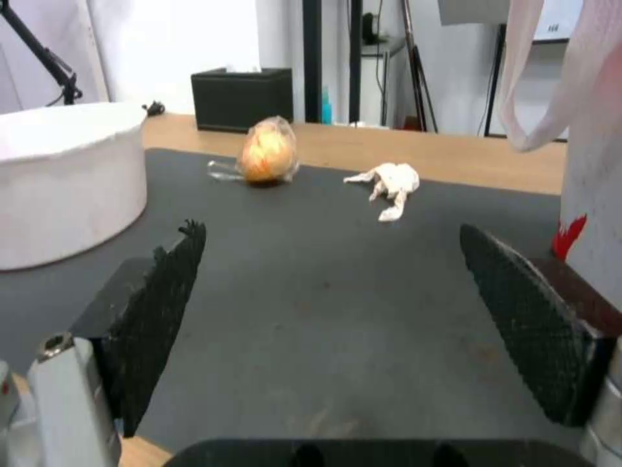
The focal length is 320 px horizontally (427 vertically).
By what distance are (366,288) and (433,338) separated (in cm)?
6.9

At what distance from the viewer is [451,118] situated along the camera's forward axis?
2717 millimetres

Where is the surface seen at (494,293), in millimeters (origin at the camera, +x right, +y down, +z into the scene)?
(62, 16, 106)

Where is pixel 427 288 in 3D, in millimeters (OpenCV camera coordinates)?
(108, 39, 294)

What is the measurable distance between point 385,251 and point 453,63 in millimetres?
2692

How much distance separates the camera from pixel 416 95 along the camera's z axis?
101.60 inches

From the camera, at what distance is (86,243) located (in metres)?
0.34

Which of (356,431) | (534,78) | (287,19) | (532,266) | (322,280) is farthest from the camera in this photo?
(534,78)

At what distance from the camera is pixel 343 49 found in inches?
56.90

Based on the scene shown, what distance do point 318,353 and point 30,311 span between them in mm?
266

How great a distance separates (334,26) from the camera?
1322mm

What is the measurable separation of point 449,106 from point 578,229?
276.6 cm

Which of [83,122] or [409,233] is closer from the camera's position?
[409,233]

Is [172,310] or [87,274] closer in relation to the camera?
[172,310]

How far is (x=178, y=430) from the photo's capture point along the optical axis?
201 mm

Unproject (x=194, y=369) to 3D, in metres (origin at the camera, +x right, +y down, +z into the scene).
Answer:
(-0.088, 0.077, 0.235)

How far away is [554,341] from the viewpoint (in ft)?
0.26

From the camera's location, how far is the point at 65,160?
0.30m

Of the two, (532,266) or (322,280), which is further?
(322,280)

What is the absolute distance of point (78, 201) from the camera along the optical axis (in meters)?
0.32

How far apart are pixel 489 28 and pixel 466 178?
8.130 ft

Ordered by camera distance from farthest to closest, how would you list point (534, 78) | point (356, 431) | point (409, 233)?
point (534, 78)
point (409, 233)
point (356, 431)

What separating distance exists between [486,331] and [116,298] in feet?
0.86
